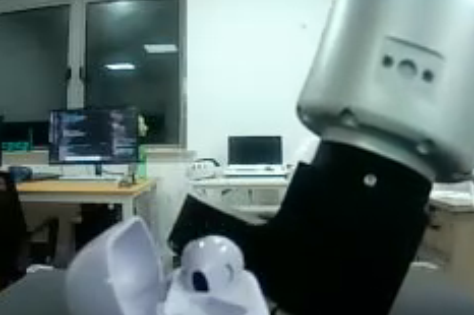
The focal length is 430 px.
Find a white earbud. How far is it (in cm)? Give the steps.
Location: (210, 261)
Edges: (182, 262), (243, 267)
Apparent size = sqrt((243 - 182)**2 + (267 - 262)**2) = 61 px
Real size ~ 1.5 cm
Depth = focal length * real size / apparent size = 430 * 1.5 / 61 = 10.6 cm
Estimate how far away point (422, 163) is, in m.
0.167
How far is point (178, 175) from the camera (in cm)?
272.3
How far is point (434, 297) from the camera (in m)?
0.509
